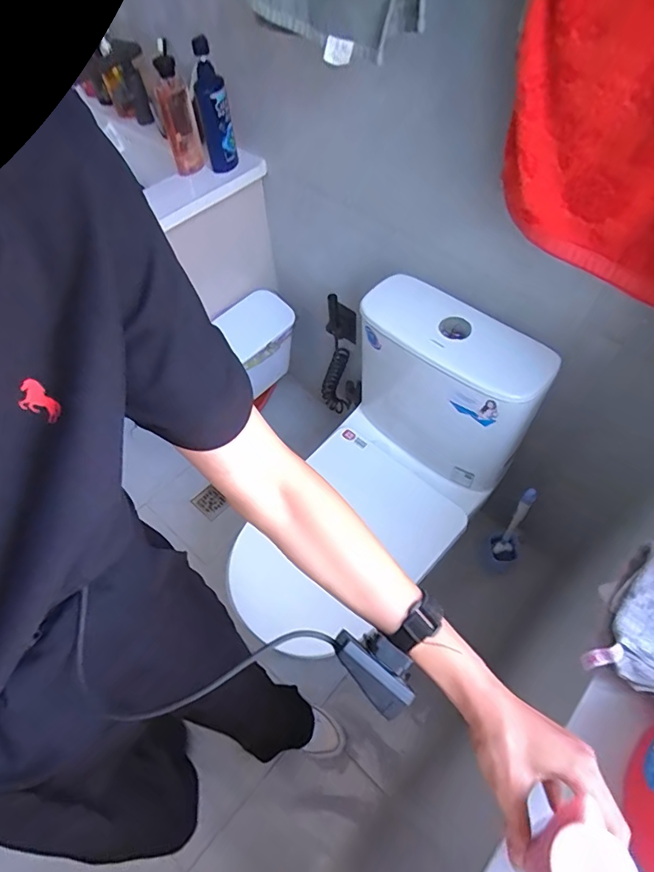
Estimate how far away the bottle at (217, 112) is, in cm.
100.4
